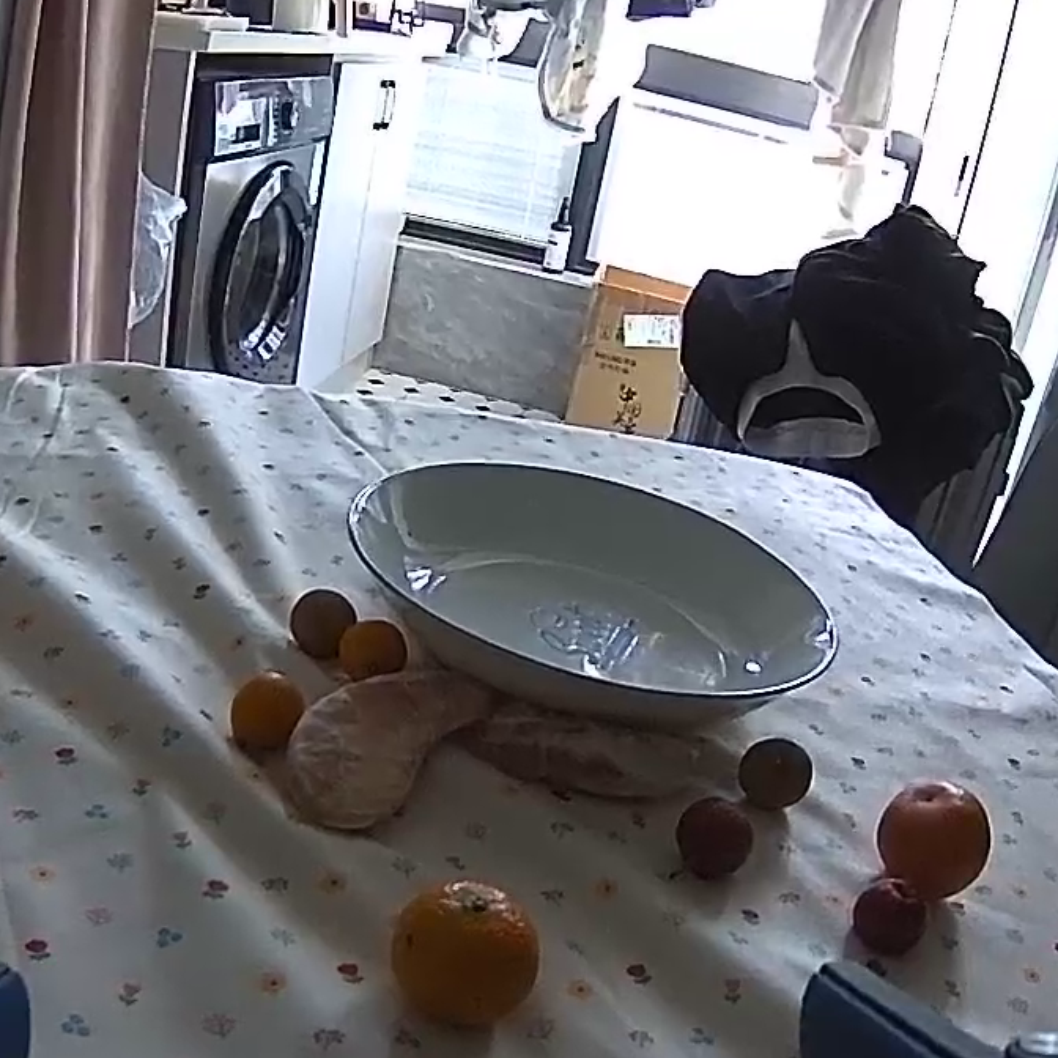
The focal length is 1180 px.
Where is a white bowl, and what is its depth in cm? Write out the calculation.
Location: (578, 591)
Edges: (358, 552), (837, 642)
Size in the image = √((837 - 358)² + (642 - 552)²) = 487 px
Physical size ≈ 20.1 cm
Depth = focal length · physical size / size in the image = 1180 · 20.1 / 487 = 48.7 cm
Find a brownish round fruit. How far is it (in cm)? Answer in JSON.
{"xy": [770, 769], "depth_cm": 41.5}
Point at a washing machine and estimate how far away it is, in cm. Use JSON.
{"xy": [255, 150], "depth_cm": 185.3}
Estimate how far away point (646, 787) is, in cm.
40.5
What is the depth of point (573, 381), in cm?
267.8
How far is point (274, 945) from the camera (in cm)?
32.1
